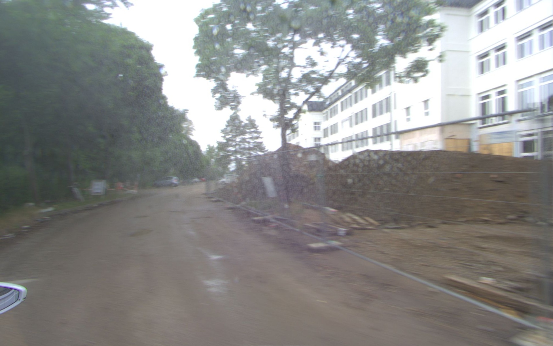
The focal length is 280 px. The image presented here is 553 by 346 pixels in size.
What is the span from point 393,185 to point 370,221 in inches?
125

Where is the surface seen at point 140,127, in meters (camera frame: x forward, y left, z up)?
(18.09, 8.74, 3.11)

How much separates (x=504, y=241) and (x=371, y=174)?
5749 mm

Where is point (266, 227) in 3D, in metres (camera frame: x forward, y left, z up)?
(7.95, 0.29, -1.32)

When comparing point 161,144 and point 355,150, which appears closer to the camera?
point 161,144

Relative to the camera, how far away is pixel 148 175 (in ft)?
158

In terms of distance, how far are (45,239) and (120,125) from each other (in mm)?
13133

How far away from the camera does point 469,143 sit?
94.0 feet

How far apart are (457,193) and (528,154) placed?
69.8 feet

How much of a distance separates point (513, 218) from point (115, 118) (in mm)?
17601

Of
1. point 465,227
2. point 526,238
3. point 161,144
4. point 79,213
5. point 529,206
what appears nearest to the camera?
point 526,238

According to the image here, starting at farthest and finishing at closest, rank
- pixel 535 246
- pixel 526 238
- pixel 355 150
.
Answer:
pixel 355 150
pixel 526 238
pixel 535 246

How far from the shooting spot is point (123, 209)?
12245mm

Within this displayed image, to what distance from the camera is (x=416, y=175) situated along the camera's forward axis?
33.5 ft

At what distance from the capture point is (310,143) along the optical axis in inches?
2832

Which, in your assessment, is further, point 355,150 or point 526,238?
point 355,150

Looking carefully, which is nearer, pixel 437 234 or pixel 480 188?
pixel 437 234

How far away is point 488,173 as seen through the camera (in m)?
9.54

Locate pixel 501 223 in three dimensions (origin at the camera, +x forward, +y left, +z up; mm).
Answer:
(7499, -5950, -1137)

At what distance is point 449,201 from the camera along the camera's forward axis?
28.6 ft

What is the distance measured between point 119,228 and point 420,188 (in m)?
9.43

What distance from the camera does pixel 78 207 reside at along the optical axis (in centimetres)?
1249

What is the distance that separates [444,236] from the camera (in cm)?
663
